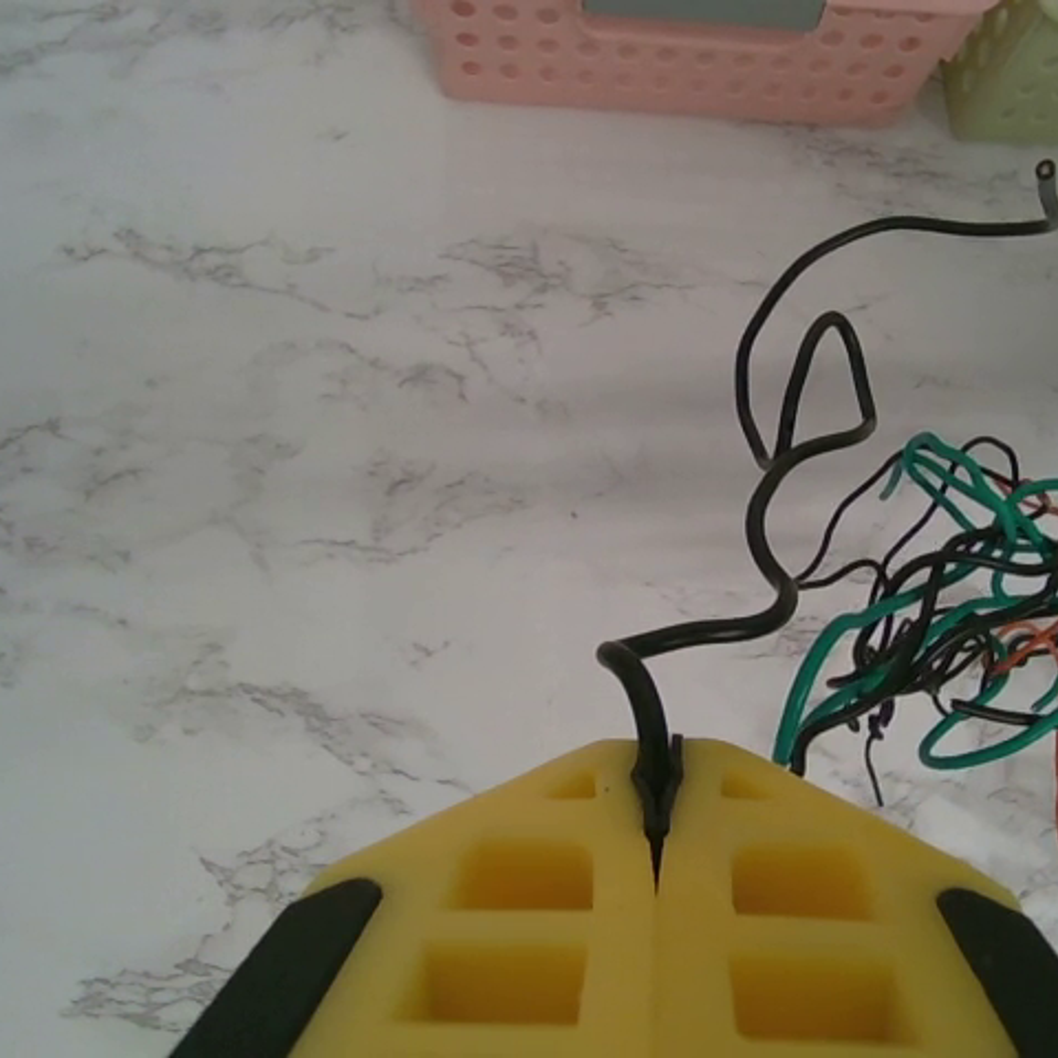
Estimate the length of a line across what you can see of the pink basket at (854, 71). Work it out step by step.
Physical size ≈ 18.8 cm
Edge pixels: (437, 62), (935, 62)
Size in pixels = 935 − 437 = 498 px
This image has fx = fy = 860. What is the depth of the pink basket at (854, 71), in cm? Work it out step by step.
Depth = focal length × physical size / size in pixels = 860 × 18.8 / 498 = 32.5 cm
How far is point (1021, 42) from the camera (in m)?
0.308
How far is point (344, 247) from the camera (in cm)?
33.1
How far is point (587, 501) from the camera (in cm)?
32.0
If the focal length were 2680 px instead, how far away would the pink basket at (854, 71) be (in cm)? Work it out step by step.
Depth = focal length × physical size / size in pixels = 2680 × 18.8 / 498 = 101.2 cm
